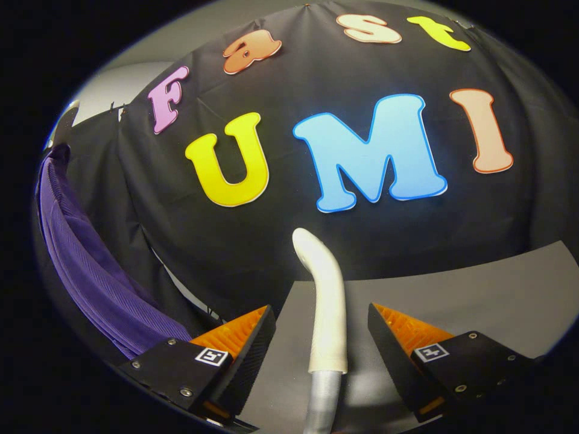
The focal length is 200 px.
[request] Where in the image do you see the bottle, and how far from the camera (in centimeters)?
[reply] I can't answer that: there isn't a bottle in the photo.
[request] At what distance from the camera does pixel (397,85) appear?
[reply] 31.9 centimetres.
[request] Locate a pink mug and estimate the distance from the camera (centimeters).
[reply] I can't answer that: there isn't a pink mug in the photo.
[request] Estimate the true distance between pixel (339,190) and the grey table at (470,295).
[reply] 41.3 centimetres.
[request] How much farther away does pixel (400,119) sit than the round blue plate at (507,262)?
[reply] I don't see the round blue plate anywhere in the frame.
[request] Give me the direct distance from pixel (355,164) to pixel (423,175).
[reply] 17.6 centimetres.
